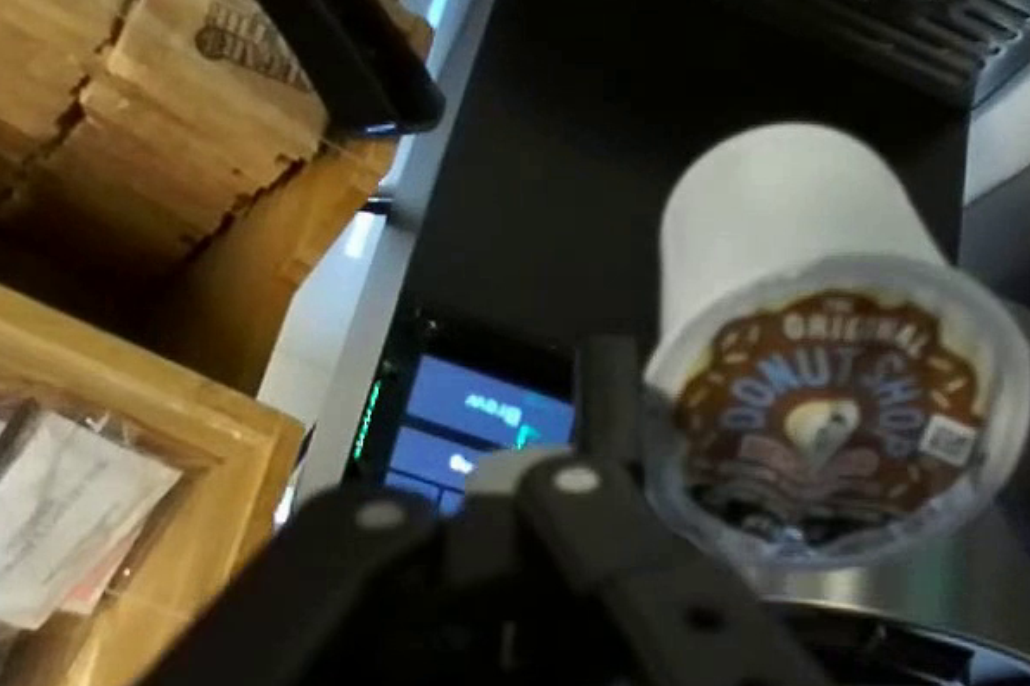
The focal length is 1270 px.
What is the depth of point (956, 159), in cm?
51.3
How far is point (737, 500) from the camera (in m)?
0.158
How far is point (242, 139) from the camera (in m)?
0.382
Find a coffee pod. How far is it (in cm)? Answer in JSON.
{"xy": [840, 374], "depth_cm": 15.0}
